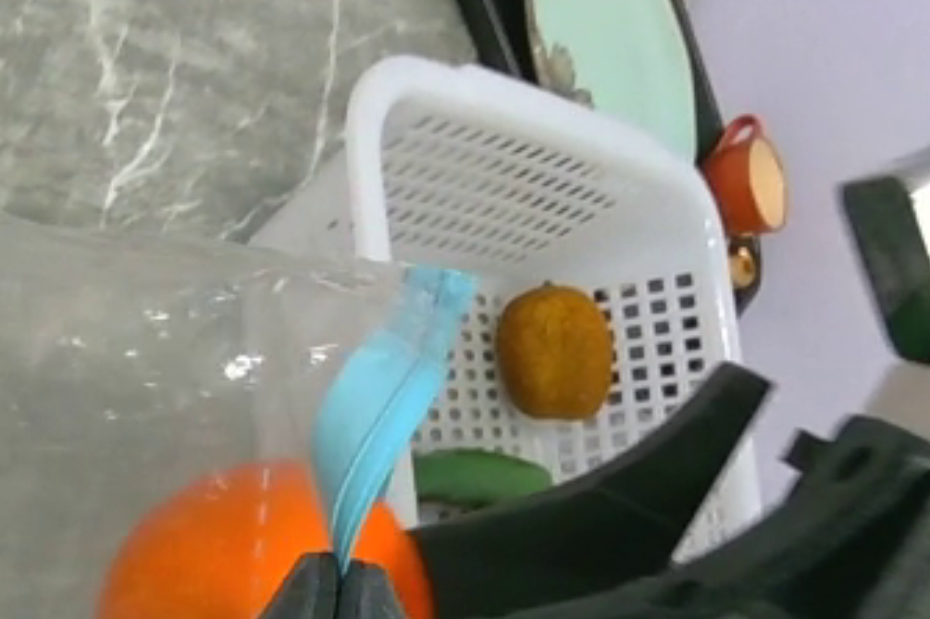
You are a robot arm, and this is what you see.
Do you know how wide the brownish fruit at pixel x=556, y=348 is? Tell me briefly. Looks like 54 millimetres.
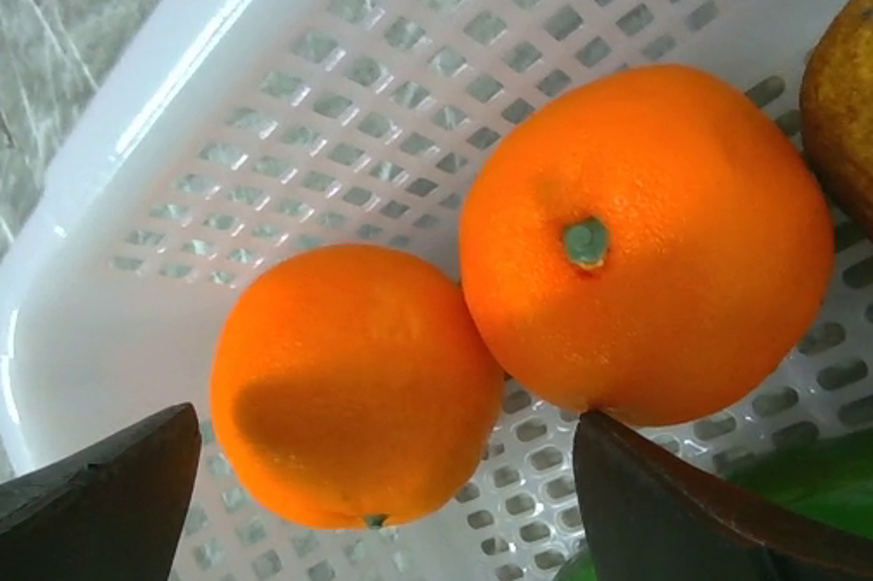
Do you know how wide the orange at pixel x=646, y=226 is? Tell me briefly. Looks like 67 millimetres.
